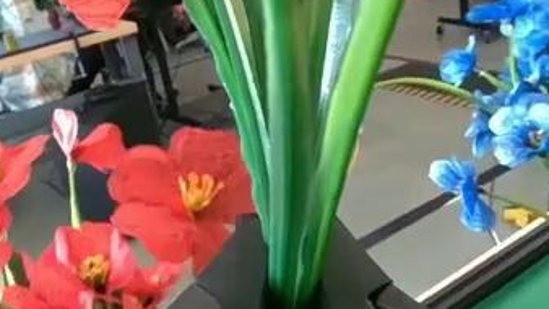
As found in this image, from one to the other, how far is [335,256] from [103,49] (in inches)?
114.22

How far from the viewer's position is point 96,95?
8.285ft

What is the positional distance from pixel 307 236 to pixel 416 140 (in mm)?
2828

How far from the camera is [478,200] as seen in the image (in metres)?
0.247

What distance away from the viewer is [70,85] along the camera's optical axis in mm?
2808

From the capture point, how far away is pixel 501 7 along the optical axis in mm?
264

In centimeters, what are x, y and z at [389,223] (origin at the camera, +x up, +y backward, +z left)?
(-27.6, -216.6, -45.2)

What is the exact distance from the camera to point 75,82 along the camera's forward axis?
2817mm

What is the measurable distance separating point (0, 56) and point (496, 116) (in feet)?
8.464

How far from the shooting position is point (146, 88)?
2664 mm

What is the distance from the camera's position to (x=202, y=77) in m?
4.323

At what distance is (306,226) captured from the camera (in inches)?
3.36

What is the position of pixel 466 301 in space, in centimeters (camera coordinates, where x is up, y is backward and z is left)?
(-12.7, -47.2, -16.5)

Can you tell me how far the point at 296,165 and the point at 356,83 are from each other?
0.016 metres

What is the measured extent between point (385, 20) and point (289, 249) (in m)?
0.040

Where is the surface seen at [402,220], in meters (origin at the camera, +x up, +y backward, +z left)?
(-0.262, -2.159, -0.502)

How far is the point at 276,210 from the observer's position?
86 millimetres

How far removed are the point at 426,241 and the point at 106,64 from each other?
184.4cm
